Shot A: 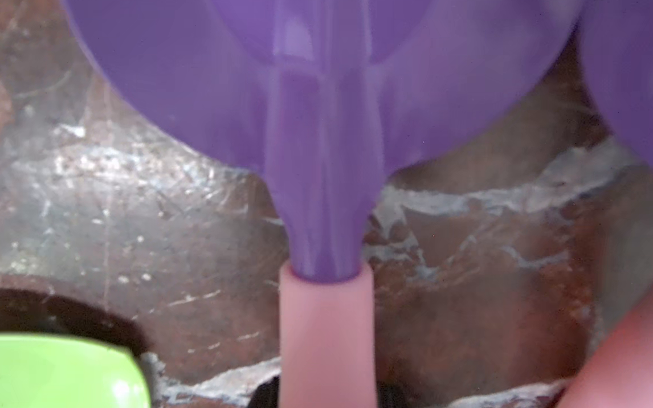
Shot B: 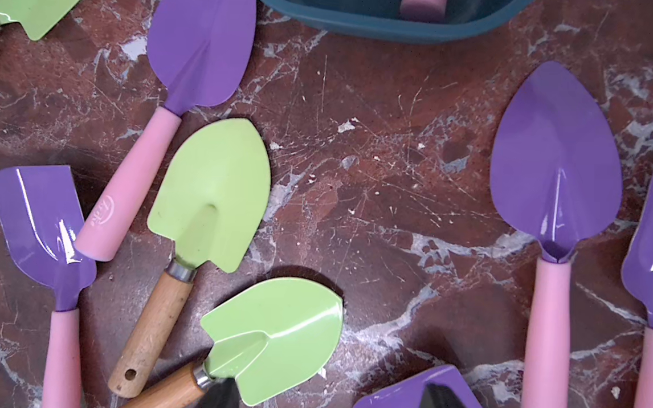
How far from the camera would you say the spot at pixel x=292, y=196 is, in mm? 269 mm
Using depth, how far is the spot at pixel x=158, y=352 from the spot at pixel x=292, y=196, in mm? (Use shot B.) 135 mm
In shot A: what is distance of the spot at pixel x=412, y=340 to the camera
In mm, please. 113 mm
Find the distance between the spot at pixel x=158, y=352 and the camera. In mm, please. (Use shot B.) 270 mm
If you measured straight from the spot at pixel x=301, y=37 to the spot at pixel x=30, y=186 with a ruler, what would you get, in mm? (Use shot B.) 212 mm
